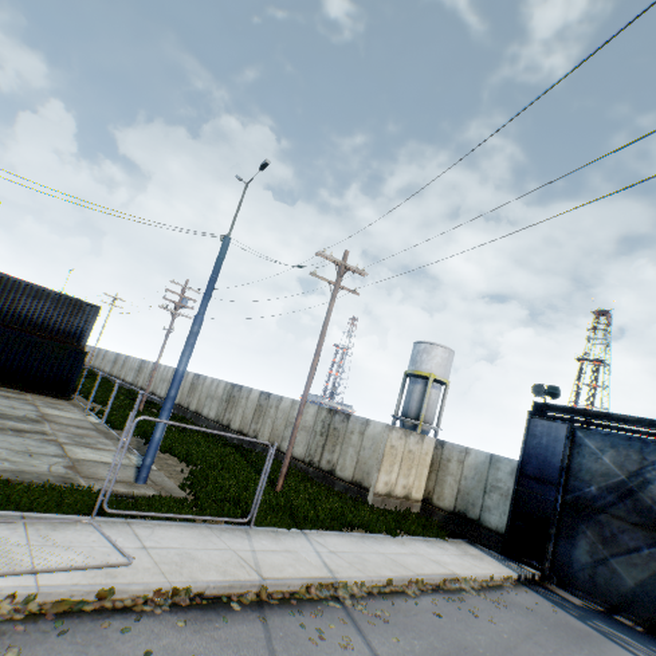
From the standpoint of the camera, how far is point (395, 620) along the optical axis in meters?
8.39

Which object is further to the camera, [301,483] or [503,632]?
[301,483]

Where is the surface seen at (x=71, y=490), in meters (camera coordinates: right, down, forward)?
(-5.90, 3.79, 10.12)

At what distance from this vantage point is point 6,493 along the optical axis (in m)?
8.91

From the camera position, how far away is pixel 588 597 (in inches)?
544

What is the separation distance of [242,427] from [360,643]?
68.9 feet

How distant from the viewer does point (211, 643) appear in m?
6.07

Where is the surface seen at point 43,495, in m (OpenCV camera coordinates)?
(-6.12, 3.65, 9.46)

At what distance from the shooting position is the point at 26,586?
590 cm

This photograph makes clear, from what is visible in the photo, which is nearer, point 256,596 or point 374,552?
point 256,596

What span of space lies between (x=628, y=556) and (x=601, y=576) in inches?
44.2

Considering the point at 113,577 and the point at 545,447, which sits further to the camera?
the point at 545,447

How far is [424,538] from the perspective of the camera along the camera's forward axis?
50.4 feet

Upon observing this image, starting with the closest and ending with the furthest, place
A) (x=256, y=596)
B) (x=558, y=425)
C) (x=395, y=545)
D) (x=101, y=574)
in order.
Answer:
(x=101, y=574) < (x=256, y=596) < (x=395, y=545) < (x=558, y=425)

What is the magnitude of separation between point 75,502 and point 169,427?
1617 centimetres

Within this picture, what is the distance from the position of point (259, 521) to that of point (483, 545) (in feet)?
33.0

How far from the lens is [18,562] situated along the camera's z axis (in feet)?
21.2

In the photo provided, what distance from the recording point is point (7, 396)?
21058 millimetres

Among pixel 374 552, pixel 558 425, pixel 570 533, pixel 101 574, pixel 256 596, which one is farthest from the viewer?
pixel 558 425

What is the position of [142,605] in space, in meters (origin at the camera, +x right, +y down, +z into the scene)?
(-2.79, 4.23, 6.56)

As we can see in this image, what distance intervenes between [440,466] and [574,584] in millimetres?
6598

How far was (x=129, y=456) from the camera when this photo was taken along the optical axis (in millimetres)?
15405

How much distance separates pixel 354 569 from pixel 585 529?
9503 millimetres
